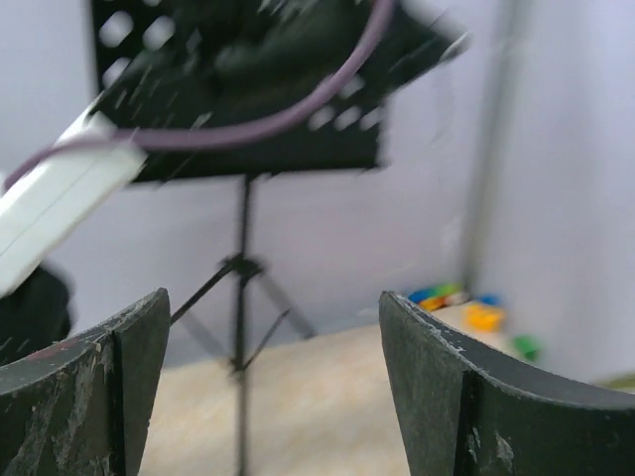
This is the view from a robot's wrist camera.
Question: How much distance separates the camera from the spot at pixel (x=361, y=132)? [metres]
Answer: 0.618

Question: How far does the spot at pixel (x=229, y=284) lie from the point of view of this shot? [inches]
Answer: 31.7

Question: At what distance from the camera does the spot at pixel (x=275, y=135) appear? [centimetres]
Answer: 55.4

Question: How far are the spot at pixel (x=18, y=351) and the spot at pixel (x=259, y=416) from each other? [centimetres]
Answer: 45.4

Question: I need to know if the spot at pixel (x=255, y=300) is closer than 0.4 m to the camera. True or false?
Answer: false

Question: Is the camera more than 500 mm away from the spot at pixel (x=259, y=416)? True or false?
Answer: true

